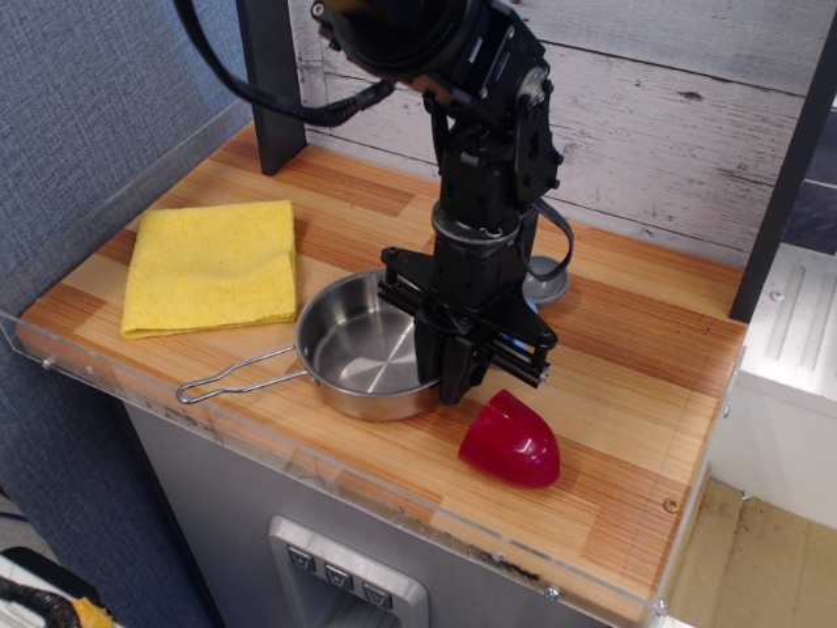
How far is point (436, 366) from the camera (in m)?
0.417
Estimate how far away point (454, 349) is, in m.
0.391
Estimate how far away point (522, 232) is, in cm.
37.5
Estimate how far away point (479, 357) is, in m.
0.389
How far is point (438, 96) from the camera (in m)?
0.289
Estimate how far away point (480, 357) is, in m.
0.390
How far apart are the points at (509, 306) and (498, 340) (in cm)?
1.9
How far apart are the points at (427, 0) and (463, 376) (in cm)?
20.4
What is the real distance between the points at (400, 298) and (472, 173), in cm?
10.0
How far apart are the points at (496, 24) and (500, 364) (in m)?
0.166
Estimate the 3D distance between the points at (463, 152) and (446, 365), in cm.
13.4
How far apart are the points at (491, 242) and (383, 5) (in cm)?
14.5
